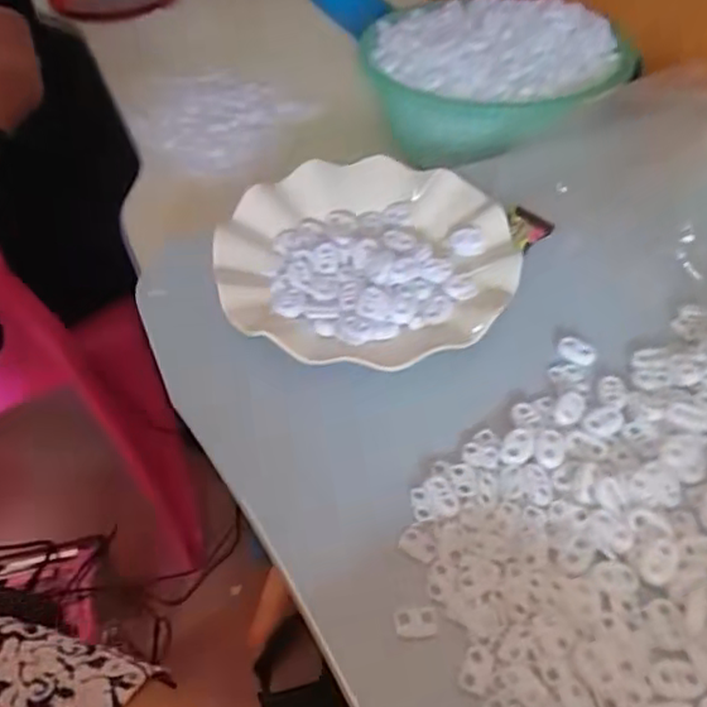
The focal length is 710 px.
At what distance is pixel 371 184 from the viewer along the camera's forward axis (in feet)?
1.61

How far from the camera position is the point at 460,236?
0.46 metres

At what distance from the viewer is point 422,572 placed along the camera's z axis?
1.056 feet

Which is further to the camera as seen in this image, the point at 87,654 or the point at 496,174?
the point at 496,174

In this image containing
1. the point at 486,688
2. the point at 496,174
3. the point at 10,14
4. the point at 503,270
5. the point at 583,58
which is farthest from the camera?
the point at 10,14

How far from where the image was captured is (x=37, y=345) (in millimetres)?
822

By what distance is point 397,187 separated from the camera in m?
0.49

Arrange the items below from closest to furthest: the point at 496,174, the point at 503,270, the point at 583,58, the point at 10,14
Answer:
the point at 503,270 < the point at 496,174 < the point at 583,58 < the point at 10,14

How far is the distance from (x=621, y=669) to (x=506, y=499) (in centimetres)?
8.8

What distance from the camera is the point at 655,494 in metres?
0.34

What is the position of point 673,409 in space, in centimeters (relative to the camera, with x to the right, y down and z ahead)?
(16.8, 2.9, 37.0)

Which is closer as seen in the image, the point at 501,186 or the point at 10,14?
the point at 501,186

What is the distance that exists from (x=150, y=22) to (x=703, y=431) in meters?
0.83

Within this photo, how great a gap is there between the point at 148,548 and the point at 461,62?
999mm

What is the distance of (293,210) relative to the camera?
0.48 m

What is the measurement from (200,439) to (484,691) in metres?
0.77

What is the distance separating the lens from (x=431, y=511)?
0.34 metres

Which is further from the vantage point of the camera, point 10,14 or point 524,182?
point 10,14

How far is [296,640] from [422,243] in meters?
0.66

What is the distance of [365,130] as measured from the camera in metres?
0.70

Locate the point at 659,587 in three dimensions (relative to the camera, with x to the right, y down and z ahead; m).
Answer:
(0.134, 0.103, 0.308)

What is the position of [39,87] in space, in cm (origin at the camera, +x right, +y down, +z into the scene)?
(-36.6, -31.0, 83.8)

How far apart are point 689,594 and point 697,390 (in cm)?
12.3
